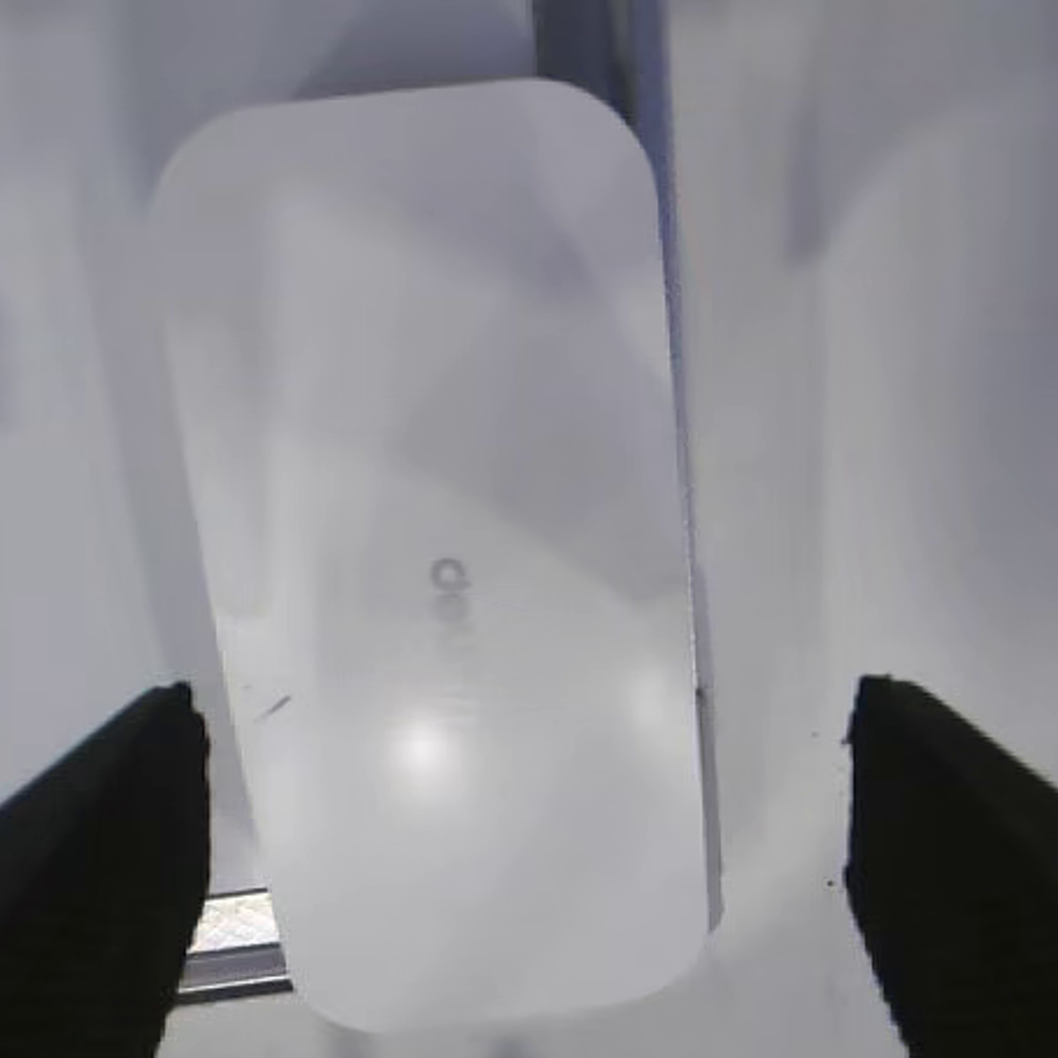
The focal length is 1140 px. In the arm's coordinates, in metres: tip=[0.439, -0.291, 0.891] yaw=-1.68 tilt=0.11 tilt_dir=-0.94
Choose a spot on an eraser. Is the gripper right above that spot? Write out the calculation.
Eraser: pixel (438, 545)
Going straight down, the gripper lands at: (501, 620)
Gap right in the image ~ -0.008 m
Gap up in the image ~ 0.010 m
Image right, in the arm's axes = (cos(yaw), sin(yaw)) = (cos(-1.68), sin(-1.68)) = (-0.109, -0.994)
Image up, in the arm's axes = (-sin(yaw), cos(yaw)) = (0.994, -0.109)
Move = gap right * image right + gap up * image up = -0.008 * (-0.109, -0.994) + 0.010 * (0.994, -0.109) = (0.011, 0.007) m
New position = tip + move = (0.439, -0.291) + (0.011, 0.007) = (0.450, -0.284) m
Distance to move = sqrt(0.011**2 + 0.007**2) = 0.013 m
Lined up (within 0.02 m)? 0.013 < 0.02, so yes
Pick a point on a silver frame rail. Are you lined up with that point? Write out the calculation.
Silver frame rail: pixel (591, 43)
Going straight down, the gripper lands at: (501, 620)
Gap right in the image ~ 0.016 m
Gap up in the image ~ 0.073 m
Image right, in the arm's axes = (cos(yaw), sin(yaw)) = (cos(-1.68), sin(-1.68)) = (-0.109, -0.994)
Image up, in the arm's axes = (-sin(yaw), cos(yaw)) = (0.994, -0.109)
Move = gap right * image right + gap up * image up = 0.016 * (-0.109, -0.994) + 0.073 * (0.994, -0.109) = (0.071, -0.024) m
New position = tip + move = (0.439, -0.291) + (0.071, -0.024) = (0.510, -0.315) m
Distance to move = sqrt(0.071**2 + (-0.024)**2) = 0.075 m
Lined up (within 0.02 m)? 0.075 >= 0.02, so no
